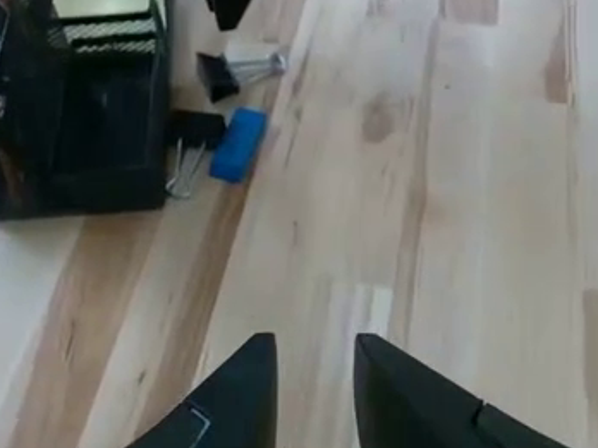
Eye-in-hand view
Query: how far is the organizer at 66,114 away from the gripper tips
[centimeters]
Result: 26.8 centimetres
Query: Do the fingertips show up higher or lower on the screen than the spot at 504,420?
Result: higher
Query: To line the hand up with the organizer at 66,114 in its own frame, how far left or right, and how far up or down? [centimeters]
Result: left 13.1 centimetres / up 2.8 centimetres
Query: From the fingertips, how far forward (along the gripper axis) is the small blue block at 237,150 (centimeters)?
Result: 23.5 centimetres
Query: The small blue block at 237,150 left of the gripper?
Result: yes
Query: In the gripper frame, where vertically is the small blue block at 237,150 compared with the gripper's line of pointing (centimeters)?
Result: up 0.7 centimetres
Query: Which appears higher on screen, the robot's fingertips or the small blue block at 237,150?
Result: the small blue block at 237,150
